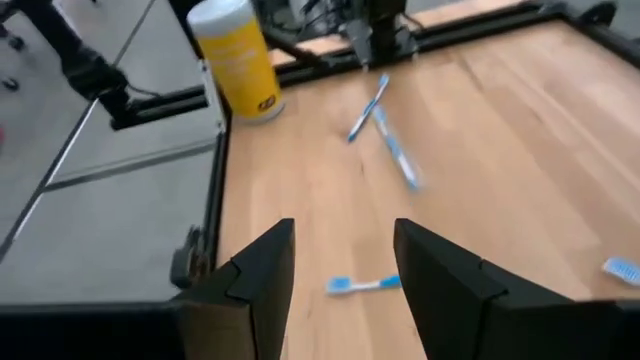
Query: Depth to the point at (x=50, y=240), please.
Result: 1808mm
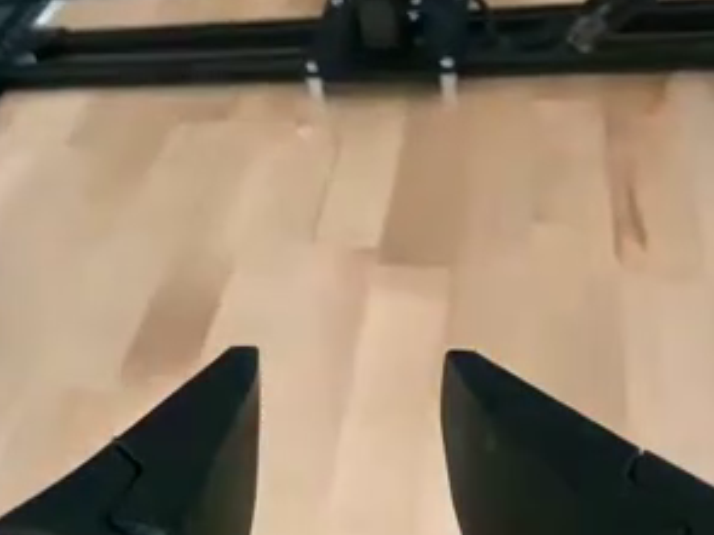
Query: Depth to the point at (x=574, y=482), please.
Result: 70mm
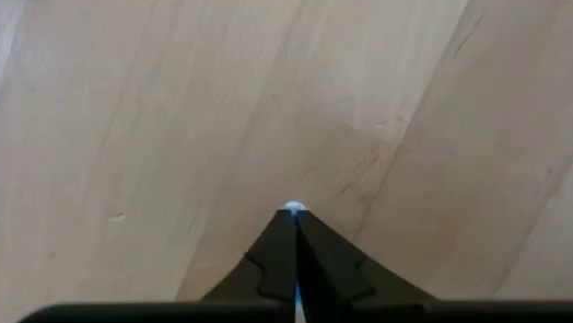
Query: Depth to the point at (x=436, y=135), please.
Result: 116mm
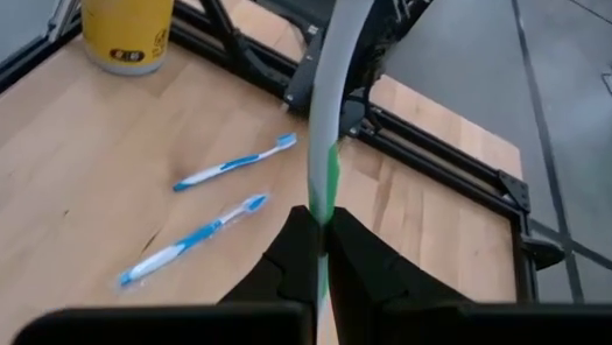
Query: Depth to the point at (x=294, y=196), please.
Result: 495mm
